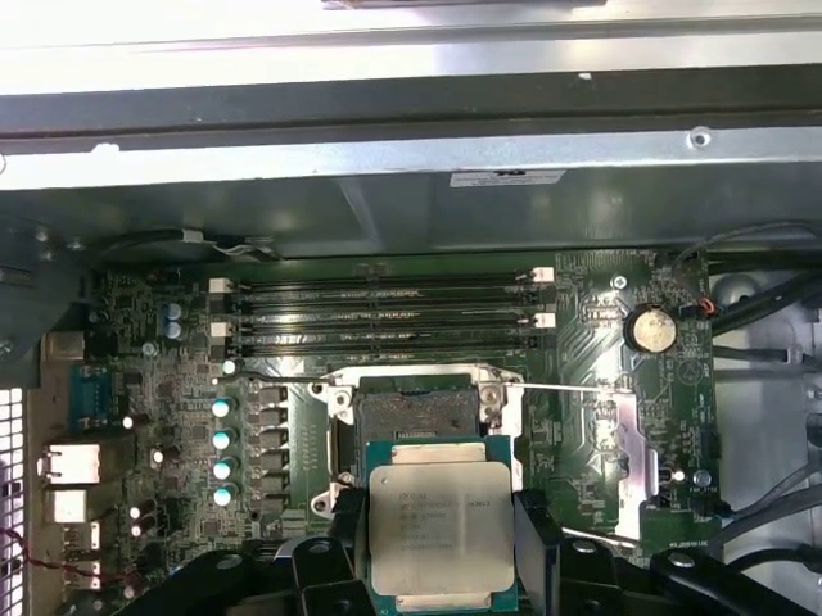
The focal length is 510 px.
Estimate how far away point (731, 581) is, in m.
0.097
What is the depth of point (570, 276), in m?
0.244
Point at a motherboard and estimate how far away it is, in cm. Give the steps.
Position in the image: (209, 362)
Edges: (70, 428), (713, 401)
Size in the image = √((713 − 70)² + (428 − 401)²) = 644 px
True size ≈ 30.2 cm
Depth = focal length × true size / size in the image = 510 × 30.2 / 644 = 23.9 cm
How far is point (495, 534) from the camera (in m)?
0.150
